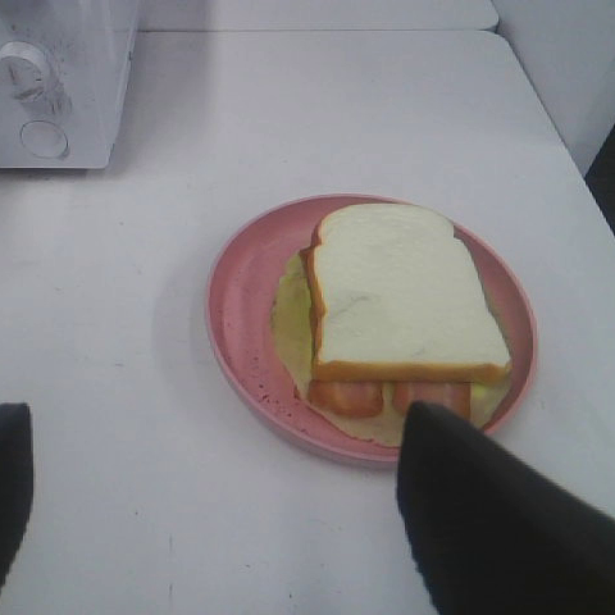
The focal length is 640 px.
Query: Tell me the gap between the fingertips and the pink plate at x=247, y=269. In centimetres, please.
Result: 34.3 centimetres
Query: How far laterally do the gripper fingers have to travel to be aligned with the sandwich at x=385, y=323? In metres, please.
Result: right 0.103 metres
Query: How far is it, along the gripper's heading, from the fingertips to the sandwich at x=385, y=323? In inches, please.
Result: 9.5 inches
